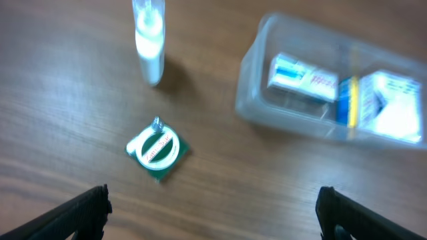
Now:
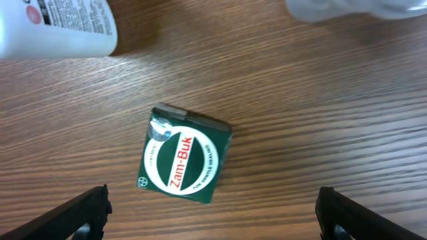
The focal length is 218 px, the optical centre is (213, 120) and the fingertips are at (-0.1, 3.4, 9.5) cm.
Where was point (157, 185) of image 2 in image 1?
[137, 154]
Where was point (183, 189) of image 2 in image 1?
[150, 162]
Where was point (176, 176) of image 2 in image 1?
[151, 153]
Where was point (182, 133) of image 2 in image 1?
[167, 132]
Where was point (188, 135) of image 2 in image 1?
[169, 135]
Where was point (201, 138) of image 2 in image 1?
[175, 139]
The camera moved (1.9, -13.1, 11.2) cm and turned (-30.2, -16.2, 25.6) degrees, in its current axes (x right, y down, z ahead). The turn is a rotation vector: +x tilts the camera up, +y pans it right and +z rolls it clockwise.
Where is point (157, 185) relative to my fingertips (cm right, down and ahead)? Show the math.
Same point in image 1: (137, 154)
Lens distortion: small
With the camera's turn undone = (137, 154) rotated by (30.2, 16.2, -25.6) degrees = (195, 56)
Disparity in y = 56 - 185 = -129 px
Pixels from centre = 56 - 120 = -64 px
Depth = (focal length * move down - pixels from centre * move ahead) / disparity = (218 * (-13.1) - (-64) * 11.2) / (-129) = (-2855.8 - (-716.8)) / (-129) = -2139 / (-129) = 16.6 cm
Right of the camera = (x - centre x) * depth / focal length = (157 - 213) * 16.6 / 218 = -4.3 cm
Down from the camera = (y - centre y) * depth / focal length = (185 - 120) * 16.6 / 218 = 4.9 cm
Offset = (right, down, depth) - fingertips = (-4.3, 4.9, 16.6) - (-0.1, 3.4, 9.5) = (-4.2, 1.5, 7.1) cm
If I closed now, would that point be between the fingertips? no
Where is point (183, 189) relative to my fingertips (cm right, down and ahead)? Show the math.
Same point in image 1: (150, 162)
Lens distortion: small
With the camera's turn undone = (150, 162) rotated by (30.2, 16.2, -25.6) degrees = (210, 57)
Disparity in y = 57 - 189 = -132 px
Pixels from centre = 57 - 120 = -63 px
Depth = (focal length * move down - pixels from centre * move ahead) / disparity = (218 * (-13.1) - (-63) * 11.2) / (-132) = (-2855.8 - (-705.6)) / (-132) = -2150.2 / (-132) = 16.3 cm
Right of the camera = (x - centre x) * depth / focal length = (183 - 213) * 16.3 / 218 = -2.2 cm
Down from the camera = (y - centre y) * depth / focal length = (189 - 120) * 16.3 / 218 = 5.2 cm
Offset = (right, down, depth) - fingertips = (-2.2, 5.2, 16.3) - (-0.1, 3.4, 9.5) = (-2.1, 1.8, 6.8) cm
If I closed now, would that point be between the fingertips? no
